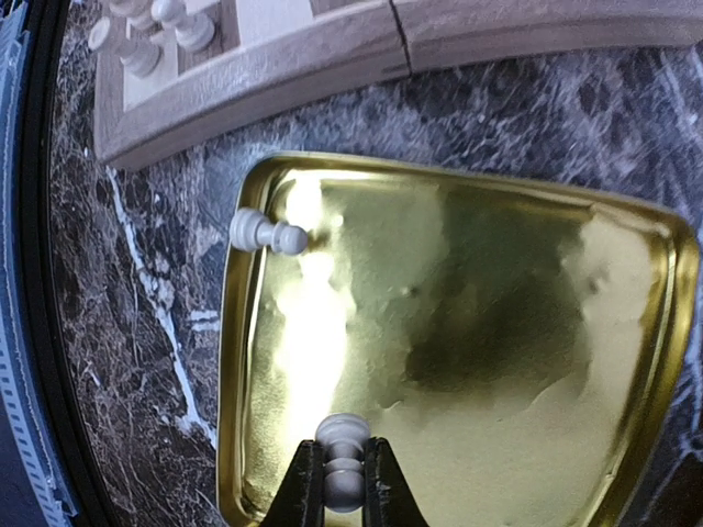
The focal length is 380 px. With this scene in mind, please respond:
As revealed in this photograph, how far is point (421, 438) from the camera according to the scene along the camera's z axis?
0.133m

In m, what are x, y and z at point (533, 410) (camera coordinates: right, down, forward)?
(0.072, 0.055, 0.122)

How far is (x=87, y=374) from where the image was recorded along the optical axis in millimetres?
183

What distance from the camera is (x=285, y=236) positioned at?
0.420 feet

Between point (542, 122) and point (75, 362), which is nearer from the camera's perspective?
point (542, 122)

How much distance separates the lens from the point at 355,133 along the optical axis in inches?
5.48

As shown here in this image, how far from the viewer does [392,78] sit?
0.132 meters

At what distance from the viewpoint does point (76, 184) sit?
0.594 feet

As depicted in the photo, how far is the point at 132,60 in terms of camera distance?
126mm

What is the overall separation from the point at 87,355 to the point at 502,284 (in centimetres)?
21.9

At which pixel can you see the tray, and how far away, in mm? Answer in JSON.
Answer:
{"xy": [473, 329], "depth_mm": 127}

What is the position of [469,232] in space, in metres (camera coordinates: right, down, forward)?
(0.045, -0.011, 0.127)

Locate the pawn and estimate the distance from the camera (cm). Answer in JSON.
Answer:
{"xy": [345, 430], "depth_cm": 9.1}

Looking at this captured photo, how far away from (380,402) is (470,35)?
0.446 ft

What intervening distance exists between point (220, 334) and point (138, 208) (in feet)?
0.264

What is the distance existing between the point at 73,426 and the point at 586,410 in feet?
0.947

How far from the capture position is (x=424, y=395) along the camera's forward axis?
13.3 cm

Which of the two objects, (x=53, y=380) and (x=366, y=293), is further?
(x=53, y=380)

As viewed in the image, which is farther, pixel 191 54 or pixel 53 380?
pixel 53 380
